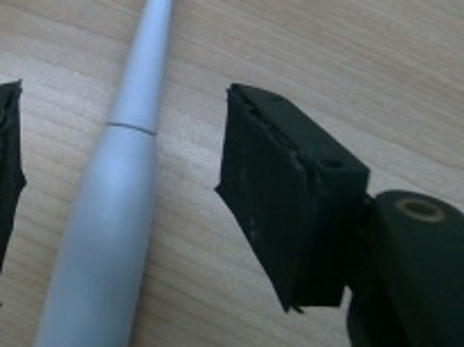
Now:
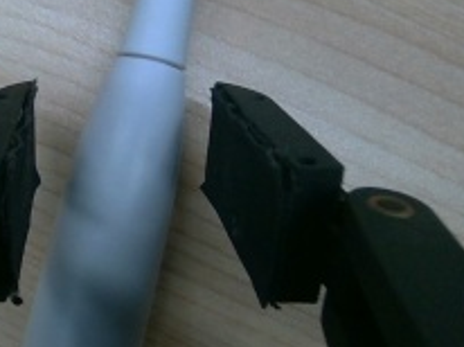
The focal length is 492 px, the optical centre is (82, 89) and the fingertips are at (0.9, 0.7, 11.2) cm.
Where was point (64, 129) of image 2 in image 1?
[65, 183]
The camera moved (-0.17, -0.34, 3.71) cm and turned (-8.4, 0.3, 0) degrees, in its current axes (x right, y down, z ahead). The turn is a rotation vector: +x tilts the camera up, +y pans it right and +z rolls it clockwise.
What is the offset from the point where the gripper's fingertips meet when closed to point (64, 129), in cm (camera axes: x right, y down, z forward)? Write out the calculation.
Match in image 1: (65, 183)
Lens distortion: small
With the camera's turn undone = (65, 183) rotated by (8.4, -0.3, 0) degrees = (63, 110)
Shift in y = 110 - 129 = -19 px
Pixels from centre = 110 - 89 = 21 px
Depth = (focal length * move down - pixels from centre * move ahead) / shift = (492 * (-0.34) - 21 * 3.71) / (-19) = (-167.28 - 77.91) / (-19) = -245.19 / (-19) = 12.9 cm
Right of the camera = (x - centre x) * depth / focal length = (64 - 82) * 12.9 / 492 = -0.5 cm
Down from the camera = (y - centre y) * depth / focal length = (129 - 89) * 12.9 / 492 = 1.0 cm
From the fingertips = (right, down, depth) - fingertips = (-0.5, 1.0, 12.9) - (0.9, 0.7, 11.2) = (-1.4, 0.3, 1.7) cm
Between the fingers? maybe
